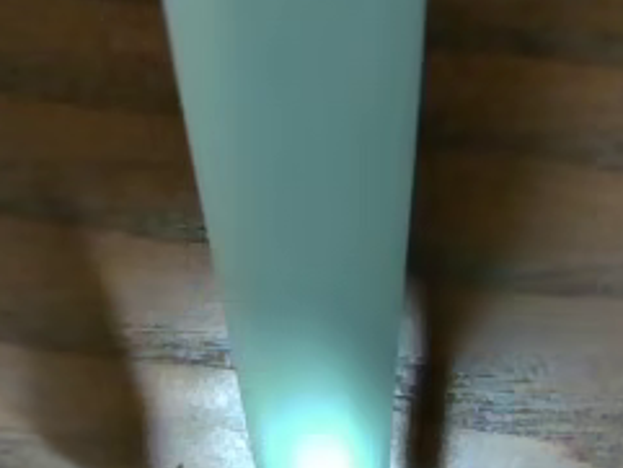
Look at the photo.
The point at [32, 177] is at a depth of 82mm.
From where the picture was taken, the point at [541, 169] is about 84mm away.
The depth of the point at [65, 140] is 81mm.
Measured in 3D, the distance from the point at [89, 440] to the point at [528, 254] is 54mm.
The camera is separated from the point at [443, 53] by 79mm.
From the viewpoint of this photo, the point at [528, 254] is 88mm away.
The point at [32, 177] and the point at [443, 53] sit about 42mm from each other.
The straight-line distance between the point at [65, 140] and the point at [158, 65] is 12mm.
